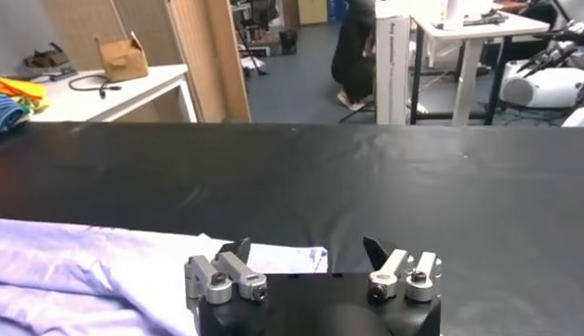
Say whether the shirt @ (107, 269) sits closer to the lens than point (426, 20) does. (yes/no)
Yes.

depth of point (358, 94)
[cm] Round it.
Maybe 265 centimetres.

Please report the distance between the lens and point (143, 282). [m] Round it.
Close to 0.30 metres.

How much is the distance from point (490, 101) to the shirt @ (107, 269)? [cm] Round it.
244 centimetres or so.

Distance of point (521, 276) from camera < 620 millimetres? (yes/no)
Yes.

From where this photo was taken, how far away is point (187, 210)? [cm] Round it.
About 41 centimetres.

